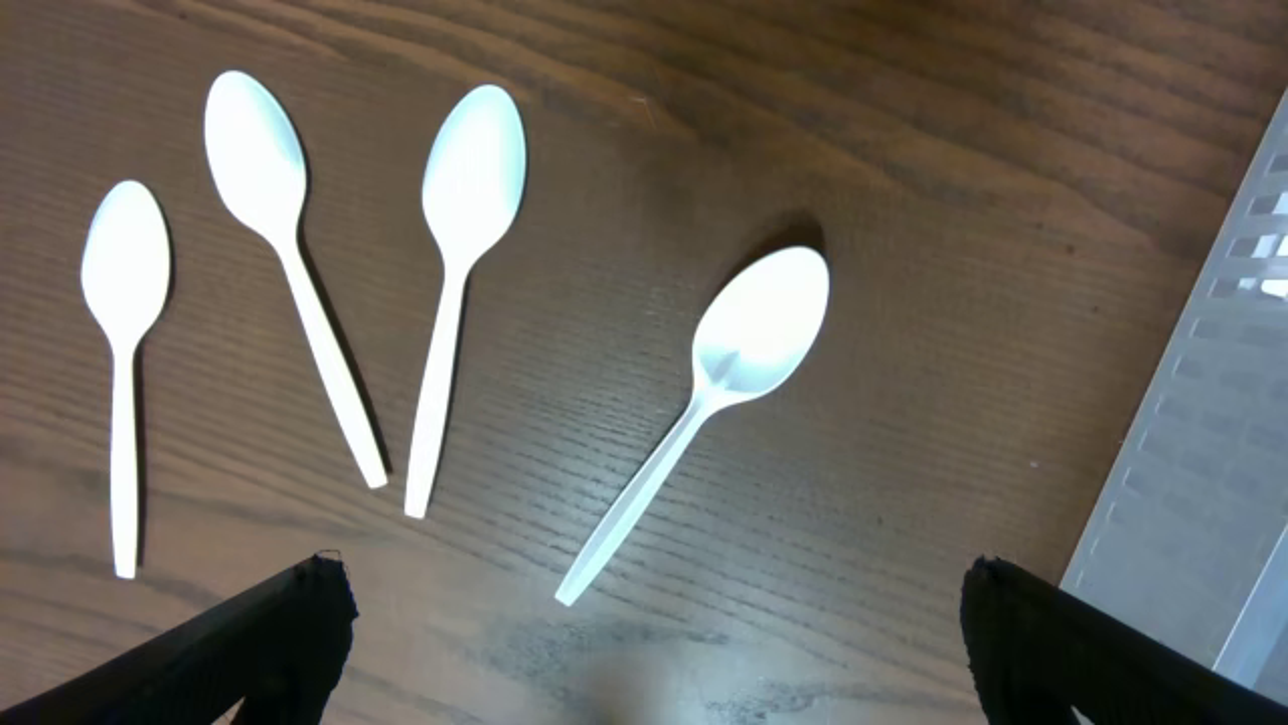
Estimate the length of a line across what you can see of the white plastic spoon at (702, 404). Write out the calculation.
Physical size ≈ 16.9 cm
Opposite edges: (560, 601), (815, 251)
Size in the image = sqrt((815 - 560)^2 + (601 - 251)^2) = 433 px
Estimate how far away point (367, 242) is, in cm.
25.1
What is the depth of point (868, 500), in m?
0.246
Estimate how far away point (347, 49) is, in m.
0.240
